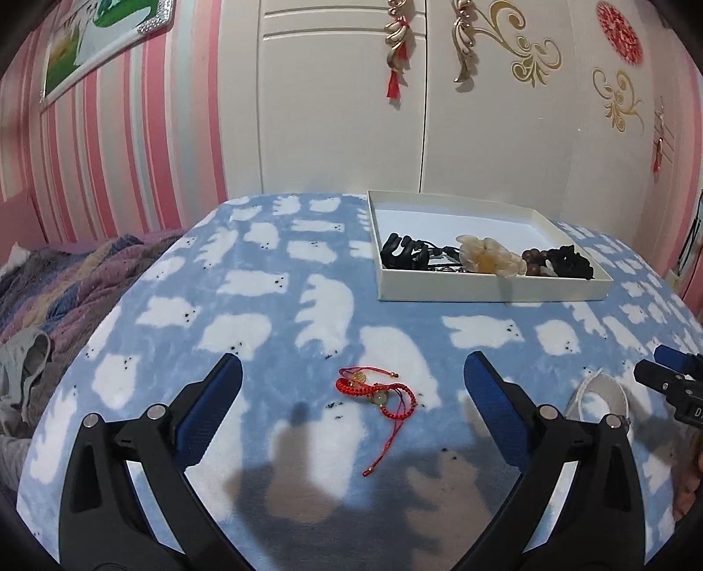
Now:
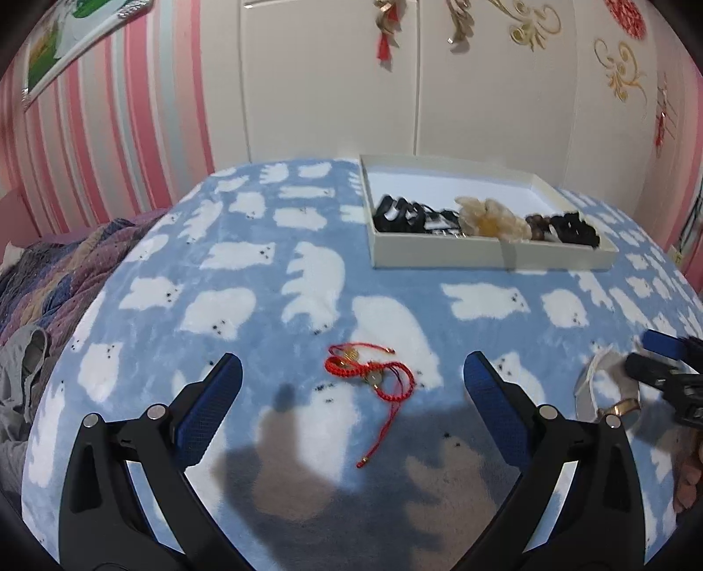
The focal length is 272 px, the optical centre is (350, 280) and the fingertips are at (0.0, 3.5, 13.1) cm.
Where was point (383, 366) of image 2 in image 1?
[388, 387]
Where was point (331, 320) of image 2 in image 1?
[340, 347]
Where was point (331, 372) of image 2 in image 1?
[342, 391]
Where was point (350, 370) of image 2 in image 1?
[359, 389]
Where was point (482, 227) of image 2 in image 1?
[480, 264]
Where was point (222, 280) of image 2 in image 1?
[238, 306]
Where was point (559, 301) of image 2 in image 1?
[552, 331]
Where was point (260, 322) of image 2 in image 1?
[276, 345]
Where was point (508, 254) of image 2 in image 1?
[504, 288]
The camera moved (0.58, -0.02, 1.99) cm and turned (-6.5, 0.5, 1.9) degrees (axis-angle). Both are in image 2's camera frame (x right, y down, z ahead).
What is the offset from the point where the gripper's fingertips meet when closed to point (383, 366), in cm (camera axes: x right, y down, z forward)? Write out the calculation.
Match in image 1: (388, 387)
Lens distortion: too large to triangulate
Estimated depth ~ 14.5 cm
Right of the camera ~ 1.8 cm
Down from the camera ~ 4.8 cm
From the fingertips = (right, down, depth) - fingertips = (1.8, 4.8, 14.5) - (0.0, 3.5, 13.1) = (1.8, 1.3, 1.4) cm
Between the fingers? maybe
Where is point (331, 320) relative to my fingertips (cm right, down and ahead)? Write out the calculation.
Match in image 1: (340, 347)
Lens distortion: small
With the camera's turn undone = (340, 347) rotated by (6.5, -0.5, -1.9) degrees = (340, 315)
Disparity in x = 340 - 331 = 9 px, too small to triangulate
Estimated depth ~ 18.4 cm
Right of the camera = (x - centre x) * depth / focal length = (331 - 350) * 18.4 / 272 = -1.3 cm
Down from the camera = (y - centre y) * depth / focal length = (320 - 280) * 18.4 / 272 = 2.7 cm
From the fingertips = (right, down, depth) - fingertips = (-1.3, 2.7, 18.4) - (0.0, 3.5, 13.1) = (-1.3, -0.8, 5.3) cm
Between the fingers? no
